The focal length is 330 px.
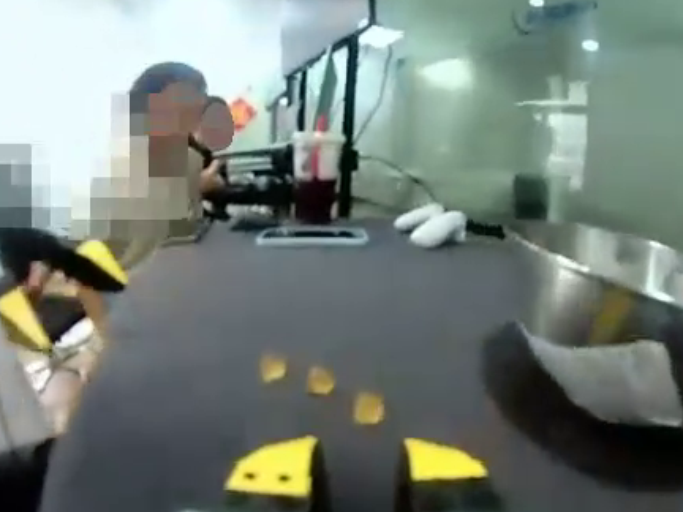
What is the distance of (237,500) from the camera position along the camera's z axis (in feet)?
0.201

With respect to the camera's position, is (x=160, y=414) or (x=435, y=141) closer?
(x=160, y=414)

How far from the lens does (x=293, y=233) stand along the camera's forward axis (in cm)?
53.9

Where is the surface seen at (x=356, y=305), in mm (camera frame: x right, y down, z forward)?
(13, 42, 282)

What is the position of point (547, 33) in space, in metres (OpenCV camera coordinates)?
(0.424, -0.495, 0.492)

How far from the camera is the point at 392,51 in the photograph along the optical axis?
3.547 ft

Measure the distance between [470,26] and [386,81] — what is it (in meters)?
0.486

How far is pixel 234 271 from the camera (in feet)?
1.199

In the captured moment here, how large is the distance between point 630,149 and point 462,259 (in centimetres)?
38.7

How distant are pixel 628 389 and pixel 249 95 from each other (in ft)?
9.088

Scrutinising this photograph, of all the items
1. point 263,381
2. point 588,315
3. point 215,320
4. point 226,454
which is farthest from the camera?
point 215,320

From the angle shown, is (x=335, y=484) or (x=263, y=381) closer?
(x=335, y=484)

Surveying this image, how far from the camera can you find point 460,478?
0.071 metres

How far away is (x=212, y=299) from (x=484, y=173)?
0.727 m

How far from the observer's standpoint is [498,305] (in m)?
0.285

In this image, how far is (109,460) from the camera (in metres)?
0.101

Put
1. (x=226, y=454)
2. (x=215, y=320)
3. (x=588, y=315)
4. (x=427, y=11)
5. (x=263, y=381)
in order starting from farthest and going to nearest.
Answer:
(x=427, y=11)
(x=215, y=320)
(x=263, y=381)
(x=226, y=454)
(x=588, y=315)

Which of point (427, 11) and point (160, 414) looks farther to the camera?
point (427, 11)

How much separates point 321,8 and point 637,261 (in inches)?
35.35

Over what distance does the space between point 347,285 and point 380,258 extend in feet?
0.370

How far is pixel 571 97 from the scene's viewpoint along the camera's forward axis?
1.603 feet

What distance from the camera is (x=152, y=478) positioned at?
0.098 m

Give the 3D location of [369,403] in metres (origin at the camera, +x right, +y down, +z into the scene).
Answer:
(0.013, 0.073, 0.153)
